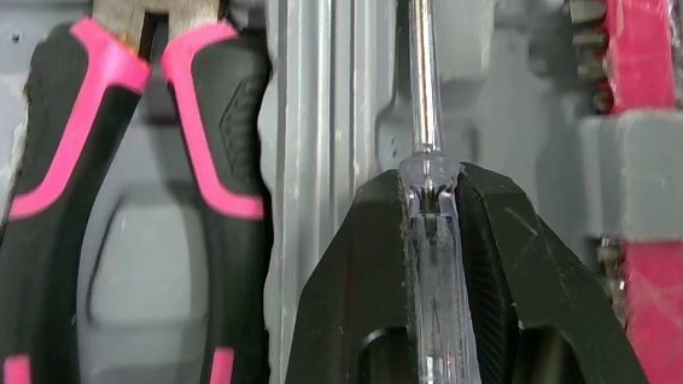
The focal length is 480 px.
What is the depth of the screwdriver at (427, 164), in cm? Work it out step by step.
Actual span ≈ 1.2 cm
Endpoints: (400, 167), (457, 161)
Span in pixels = √((457 − 400)² + (167 − 161)²) = 57 px
Depth = focal length × actual span ÷ span in pixels = 480 × 1.2 ÷ 57 = 10.1 cm
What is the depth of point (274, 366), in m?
0.092
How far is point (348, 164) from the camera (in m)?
0.100
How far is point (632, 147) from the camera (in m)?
0.102
